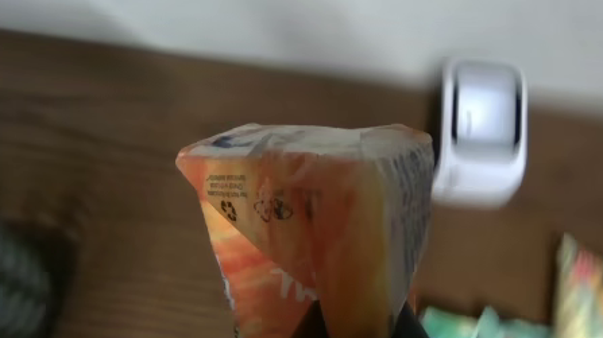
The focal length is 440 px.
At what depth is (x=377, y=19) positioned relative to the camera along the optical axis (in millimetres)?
439

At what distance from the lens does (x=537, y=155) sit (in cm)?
47.9

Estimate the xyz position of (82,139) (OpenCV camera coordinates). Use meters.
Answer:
(-0.221, -0.030, 0.473)

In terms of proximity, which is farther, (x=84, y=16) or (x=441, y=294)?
(x=84, y=16)

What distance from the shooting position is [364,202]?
0.231 feet

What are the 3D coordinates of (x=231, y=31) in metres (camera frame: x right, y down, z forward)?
(-0.074, -0.148, 0.481)

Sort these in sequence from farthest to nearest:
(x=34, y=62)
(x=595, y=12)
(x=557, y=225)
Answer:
1. (x=34, y=62)
2. (x=557, y=225)
3. (x=595, y=12)

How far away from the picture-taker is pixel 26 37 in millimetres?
526

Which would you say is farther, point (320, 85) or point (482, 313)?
point (320, 85)

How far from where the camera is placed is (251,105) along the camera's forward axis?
0.49 metres

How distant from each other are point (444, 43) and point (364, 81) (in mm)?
102

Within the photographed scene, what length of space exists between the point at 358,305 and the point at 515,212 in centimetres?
43.7

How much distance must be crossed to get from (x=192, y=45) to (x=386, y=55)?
219mm

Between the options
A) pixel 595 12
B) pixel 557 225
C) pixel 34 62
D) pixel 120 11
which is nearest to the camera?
pixel 595 12

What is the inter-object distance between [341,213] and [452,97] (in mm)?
375

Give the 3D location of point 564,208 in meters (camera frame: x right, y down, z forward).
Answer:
(0.290, 0.043, 0.452)

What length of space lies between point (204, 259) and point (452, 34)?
1.100 feet

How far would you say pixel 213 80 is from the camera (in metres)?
0.51

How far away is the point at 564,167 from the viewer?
47.3 centimetres

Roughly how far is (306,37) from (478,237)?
280 mm

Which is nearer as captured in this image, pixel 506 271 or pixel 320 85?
pixel 506 271

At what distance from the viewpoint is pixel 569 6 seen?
0.39 metres

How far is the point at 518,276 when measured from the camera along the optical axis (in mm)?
419
